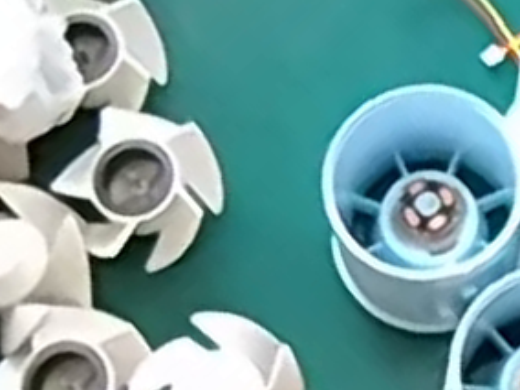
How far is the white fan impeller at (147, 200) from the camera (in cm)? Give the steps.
Edges: (191, 123), (95, 258)
Actual span: about 4.8 cm
Span in pixels = sqrt((191 - 95)^2 + (258 - 123)^2) = 166 px
Focal length: about 1280 px
Distance from the camera = focal length * actual span / span in pixels = 1280 * 4.8 / 166 = 37.0 cm
